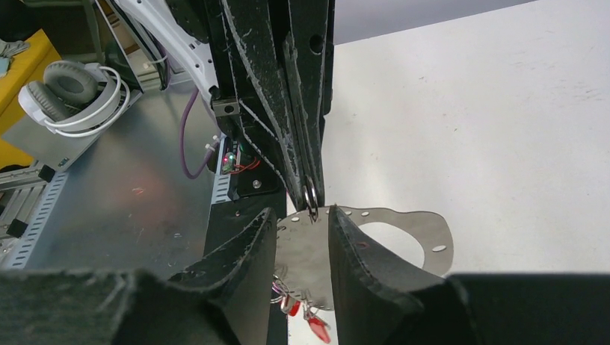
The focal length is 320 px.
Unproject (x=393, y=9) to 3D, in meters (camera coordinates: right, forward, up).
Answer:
(0.190, 0.689, 0.350)

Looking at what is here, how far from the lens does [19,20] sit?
216.9 centimetres

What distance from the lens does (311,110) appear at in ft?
0.503

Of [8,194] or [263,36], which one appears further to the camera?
[8,194]

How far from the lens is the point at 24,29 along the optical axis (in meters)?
2.202

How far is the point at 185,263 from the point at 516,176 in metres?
0.479

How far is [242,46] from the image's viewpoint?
0.484 feet

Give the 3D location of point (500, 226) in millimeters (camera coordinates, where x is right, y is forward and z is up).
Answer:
(242, 396, -67)

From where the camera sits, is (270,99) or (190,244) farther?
(190,244)

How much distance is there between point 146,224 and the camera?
1.736ft

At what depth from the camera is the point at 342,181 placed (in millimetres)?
489

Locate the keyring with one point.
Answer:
(395,221)

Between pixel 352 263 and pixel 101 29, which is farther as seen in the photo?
pixel 101 29

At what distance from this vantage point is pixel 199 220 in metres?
0.509

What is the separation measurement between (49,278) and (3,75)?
2669 mm

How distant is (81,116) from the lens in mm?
641

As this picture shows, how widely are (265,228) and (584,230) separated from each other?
0.430 m

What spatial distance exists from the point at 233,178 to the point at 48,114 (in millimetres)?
450
